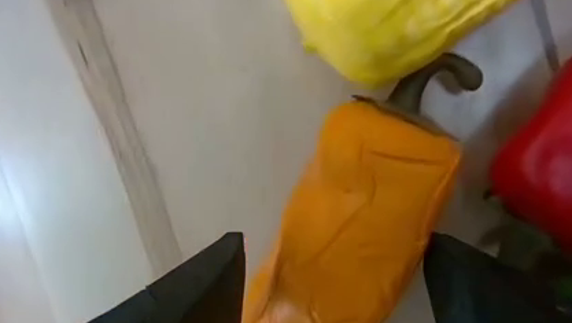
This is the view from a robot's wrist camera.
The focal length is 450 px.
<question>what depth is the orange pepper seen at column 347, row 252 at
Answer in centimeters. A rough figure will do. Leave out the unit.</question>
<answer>10</answer>
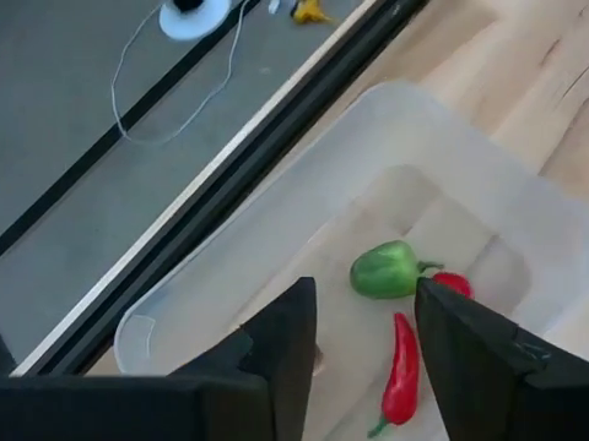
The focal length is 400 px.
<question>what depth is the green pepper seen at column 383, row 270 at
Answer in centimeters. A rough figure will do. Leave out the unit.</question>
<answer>20</answer>
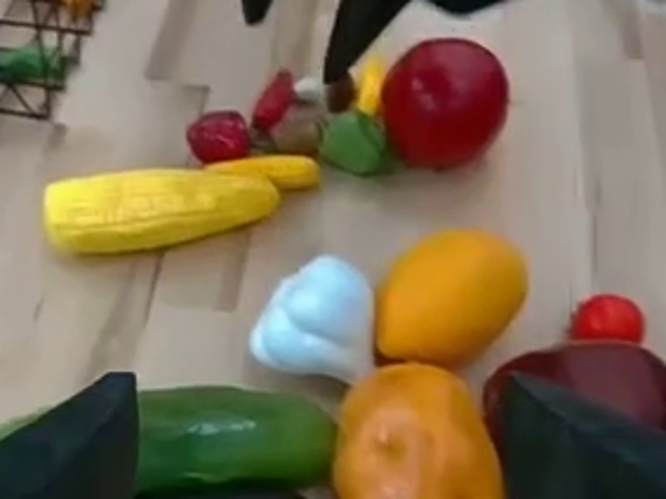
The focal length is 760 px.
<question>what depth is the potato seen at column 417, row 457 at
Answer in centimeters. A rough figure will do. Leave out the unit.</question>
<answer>29</answer>
